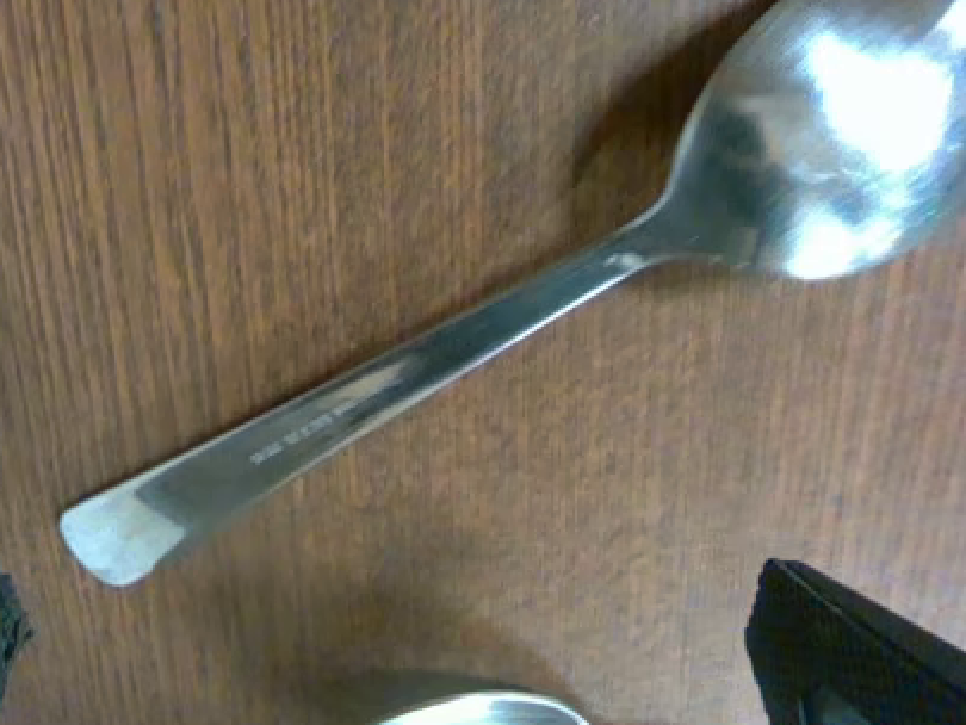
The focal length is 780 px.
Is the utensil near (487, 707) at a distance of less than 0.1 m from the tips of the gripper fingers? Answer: yes
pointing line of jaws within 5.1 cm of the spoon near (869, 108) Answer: no
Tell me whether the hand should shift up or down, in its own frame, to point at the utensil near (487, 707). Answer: down
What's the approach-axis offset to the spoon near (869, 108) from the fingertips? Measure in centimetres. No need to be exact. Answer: 4 cm
